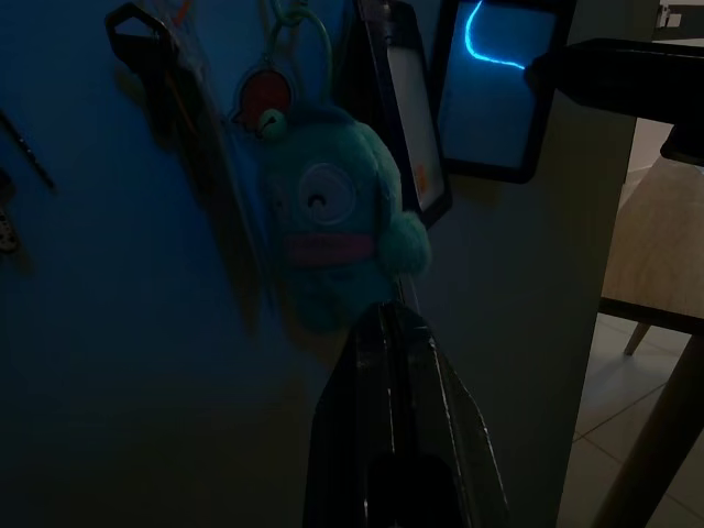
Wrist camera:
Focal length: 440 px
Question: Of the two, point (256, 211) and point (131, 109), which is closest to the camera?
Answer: point (131, 109)

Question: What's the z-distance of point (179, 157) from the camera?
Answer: 0.181 m

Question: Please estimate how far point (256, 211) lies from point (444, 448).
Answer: 0.158 m

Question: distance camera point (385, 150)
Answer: 0.176 m

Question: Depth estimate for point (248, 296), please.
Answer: 0.214 m

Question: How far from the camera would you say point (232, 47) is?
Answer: 0.179 m

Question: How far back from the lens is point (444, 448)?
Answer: 0.068 m

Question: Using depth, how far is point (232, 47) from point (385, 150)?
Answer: 0.075 m

